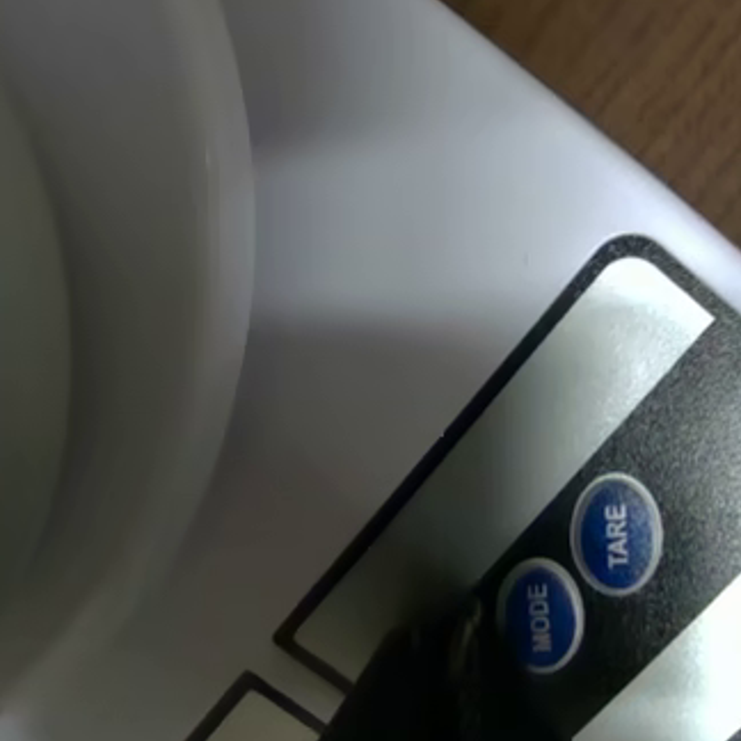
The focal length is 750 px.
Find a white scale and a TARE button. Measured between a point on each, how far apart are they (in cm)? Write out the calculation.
White scale: pixel (506, 355), depth: about 8.7 cm
TARE button: pixel (618, 520), depth: about 9.0 cm
Gap across the image: about 2.4 cm
Depth gap = 9.0 - 8.7 = 0.3 cm
Distance = sqrt(gap across the image^2 + depth gap^2) = sqrt(2.4^2 + 0.3^2) = 2.4 cm
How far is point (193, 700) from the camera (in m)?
0.098
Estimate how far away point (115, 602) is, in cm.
9.3
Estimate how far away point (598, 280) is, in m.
0.085
